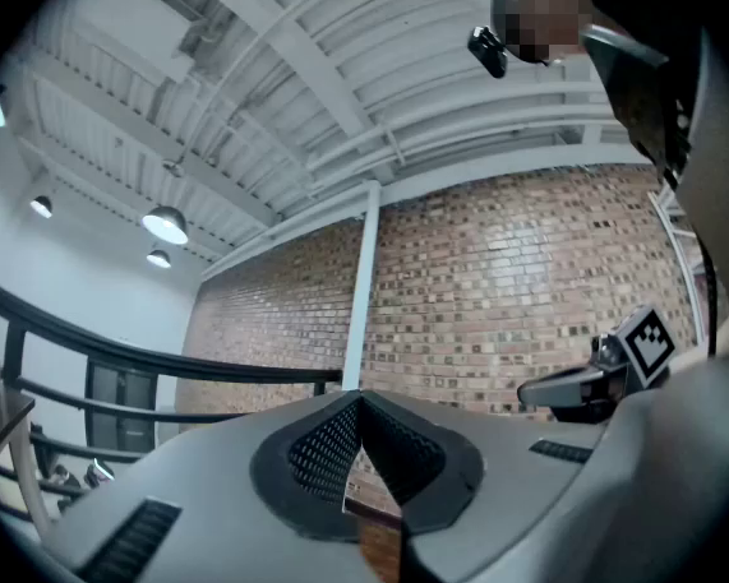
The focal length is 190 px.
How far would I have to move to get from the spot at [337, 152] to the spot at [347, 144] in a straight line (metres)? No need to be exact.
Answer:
about 0.1 meters
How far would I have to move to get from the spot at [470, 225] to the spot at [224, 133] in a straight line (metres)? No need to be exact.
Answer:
about 2.2 meters
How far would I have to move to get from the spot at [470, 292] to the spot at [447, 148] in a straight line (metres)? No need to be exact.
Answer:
about 1.3 meters
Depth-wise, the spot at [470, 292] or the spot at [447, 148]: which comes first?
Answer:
the spot at [470, 292]
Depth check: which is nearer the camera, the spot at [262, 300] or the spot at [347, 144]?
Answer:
the spot at [347, 144]
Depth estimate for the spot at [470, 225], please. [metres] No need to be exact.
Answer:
about 1.1 meters
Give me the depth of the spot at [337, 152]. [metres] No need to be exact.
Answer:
about 1.3 meters
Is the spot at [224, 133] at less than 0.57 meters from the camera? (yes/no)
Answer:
no
